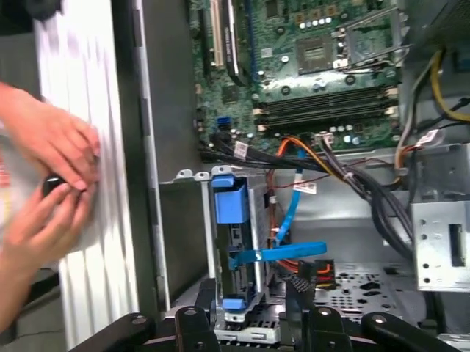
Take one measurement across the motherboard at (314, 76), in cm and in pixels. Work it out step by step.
Actual span ≈ 24.9 cm
Opposite edges: (195, 76), (399, 76)
Apparent span = 399 - 195 = 204 px
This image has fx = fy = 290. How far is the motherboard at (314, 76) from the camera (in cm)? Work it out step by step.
Depth = focal length × actual span / apparent span = 290 × 24.9 / 204 = 35.4 cm
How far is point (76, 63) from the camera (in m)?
0.47
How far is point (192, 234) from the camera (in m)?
0.35
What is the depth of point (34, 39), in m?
0.53
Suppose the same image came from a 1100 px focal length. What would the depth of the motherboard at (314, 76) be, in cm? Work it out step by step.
Depth = focal length × actual span / apparent span = 1100 × 24.9 / 204 = 134.3 cm
